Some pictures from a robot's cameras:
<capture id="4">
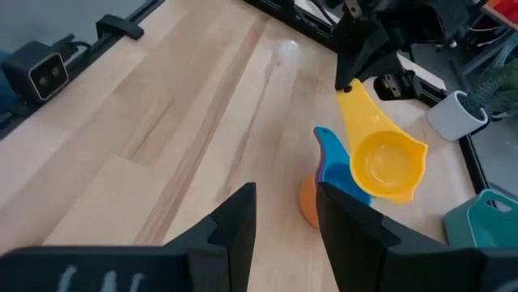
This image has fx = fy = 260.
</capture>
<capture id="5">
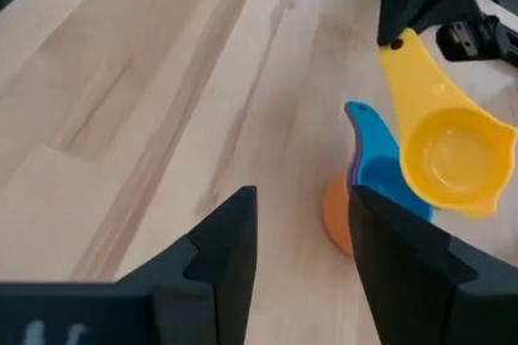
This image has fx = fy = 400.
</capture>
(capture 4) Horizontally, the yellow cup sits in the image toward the right.
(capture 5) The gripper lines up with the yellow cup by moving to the right.
